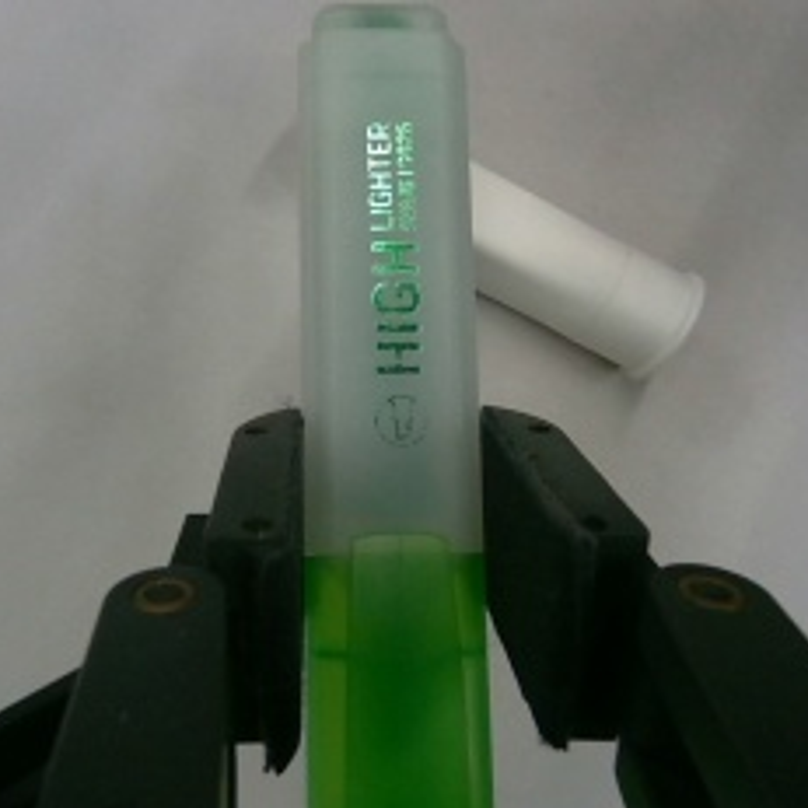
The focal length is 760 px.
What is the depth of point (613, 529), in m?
0.071
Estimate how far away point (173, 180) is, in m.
0.174
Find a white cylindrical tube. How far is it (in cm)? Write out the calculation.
Location: (557, 271)
Edges: (543, 324), (590, 230)
Span in the image = √((590 − 543)² + (324 − 230)²) = 105 px
Physical span ≈ 2.2 cm
Distance from the camera = focal length × physical span / span in the image = 760 × 2.2 / 105 = 15.9 cm
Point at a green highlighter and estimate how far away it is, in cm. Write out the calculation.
Location: (397, 652)
Edges: (307, 424), (475, 422)
Span in the image = √((475 − 307)² + (424 − 422)²) = 168 px
Physical span ≈ 1.9 cm
Distance from the camera = focal length × physical span / span in the image = 760 × 1.9 / 168 = 8.6 cm
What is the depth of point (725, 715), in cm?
5.3
